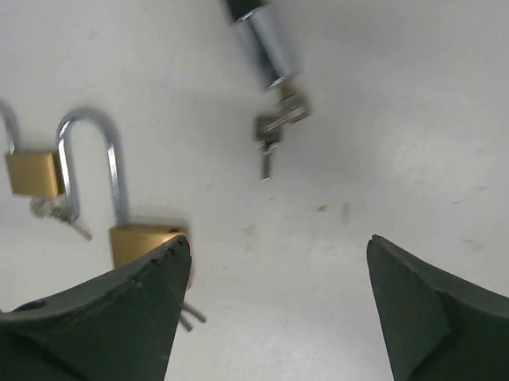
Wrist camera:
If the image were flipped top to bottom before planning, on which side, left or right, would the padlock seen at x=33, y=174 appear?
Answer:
Left.
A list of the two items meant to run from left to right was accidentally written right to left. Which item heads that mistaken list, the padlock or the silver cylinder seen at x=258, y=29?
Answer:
The silver cylinder.
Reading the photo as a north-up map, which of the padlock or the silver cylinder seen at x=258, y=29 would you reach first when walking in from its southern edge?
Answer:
The padlock.
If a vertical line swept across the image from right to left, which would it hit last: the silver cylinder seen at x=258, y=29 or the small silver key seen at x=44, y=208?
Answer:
The small silver key.
